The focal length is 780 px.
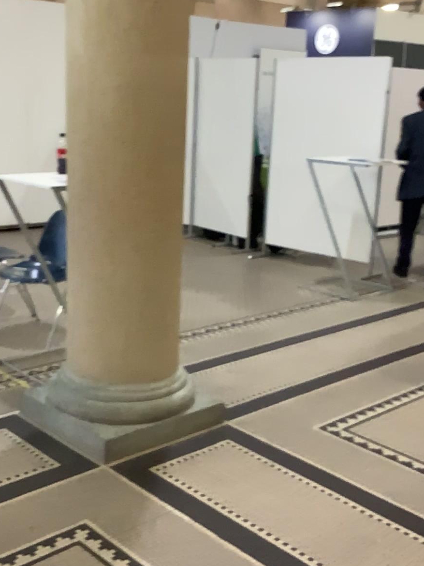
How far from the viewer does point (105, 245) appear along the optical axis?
3.38 meters

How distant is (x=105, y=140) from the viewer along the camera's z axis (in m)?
3.27

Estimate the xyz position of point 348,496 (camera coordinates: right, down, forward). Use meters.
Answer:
(0.56, 0.87, 3.18)

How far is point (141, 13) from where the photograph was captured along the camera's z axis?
3.17 metres

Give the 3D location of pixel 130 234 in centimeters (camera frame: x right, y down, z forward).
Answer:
(-35, -21, 338)

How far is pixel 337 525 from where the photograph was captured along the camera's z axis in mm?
2962

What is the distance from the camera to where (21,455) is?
3.38 metres

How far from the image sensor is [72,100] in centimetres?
325

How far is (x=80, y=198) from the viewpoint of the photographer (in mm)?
3362

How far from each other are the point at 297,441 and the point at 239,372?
858 mm

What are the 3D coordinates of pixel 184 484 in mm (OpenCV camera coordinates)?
(-111, 833, 3210)

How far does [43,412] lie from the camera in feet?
11.8

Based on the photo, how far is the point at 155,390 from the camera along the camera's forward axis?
3619 millimetres
